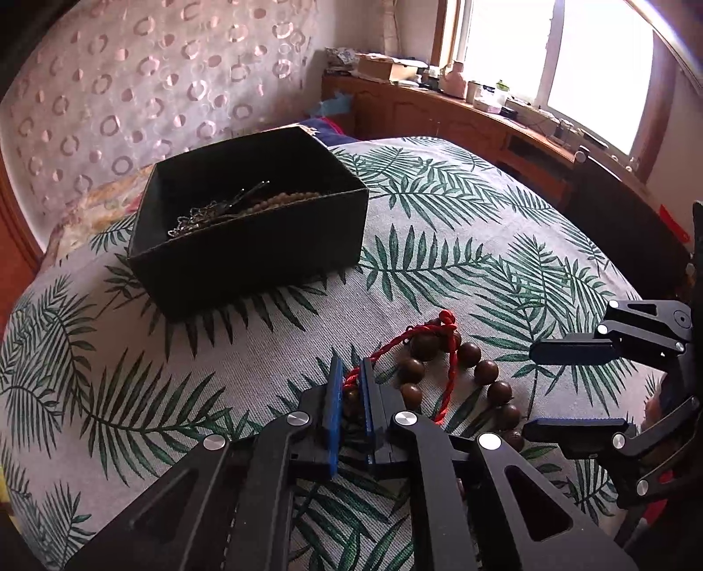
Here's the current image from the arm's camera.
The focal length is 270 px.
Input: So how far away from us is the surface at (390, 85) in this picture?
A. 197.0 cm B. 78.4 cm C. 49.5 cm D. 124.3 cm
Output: D
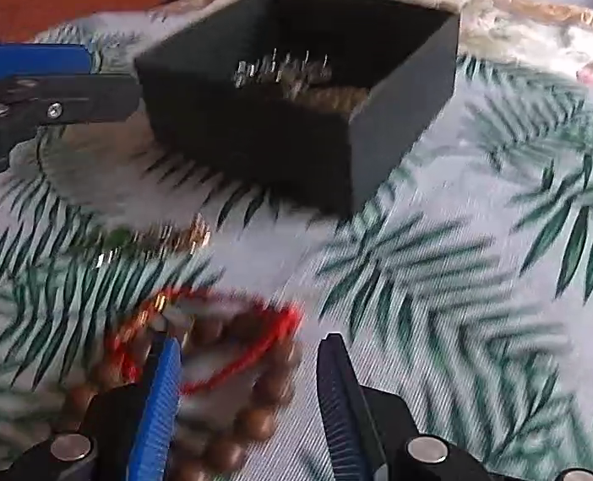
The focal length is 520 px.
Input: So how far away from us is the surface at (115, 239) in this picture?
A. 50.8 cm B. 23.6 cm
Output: B
